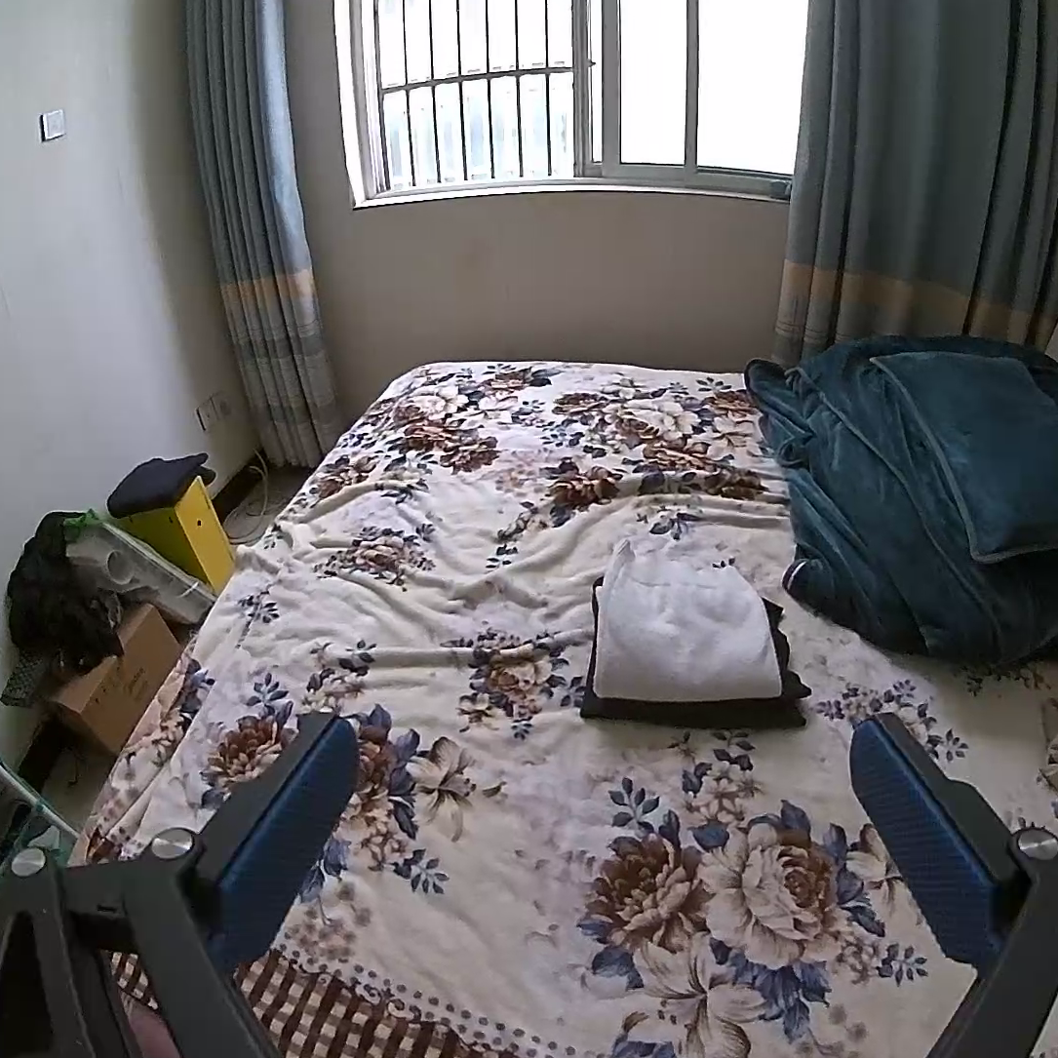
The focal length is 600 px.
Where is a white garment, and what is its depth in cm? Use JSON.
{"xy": [681, 629], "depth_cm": 77.4}
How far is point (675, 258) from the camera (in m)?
1.540
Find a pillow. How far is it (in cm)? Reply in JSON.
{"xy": [1033, 484], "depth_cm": 70.8}
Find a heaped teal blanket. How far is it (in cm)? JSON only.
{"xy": [973, 510], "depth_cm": 76.4}
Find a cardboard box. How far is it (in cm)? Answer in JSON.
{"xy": [106, 699], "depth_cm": 103.8}
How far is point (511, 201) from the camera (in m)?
1.496
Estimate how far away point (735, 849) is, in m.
0.616
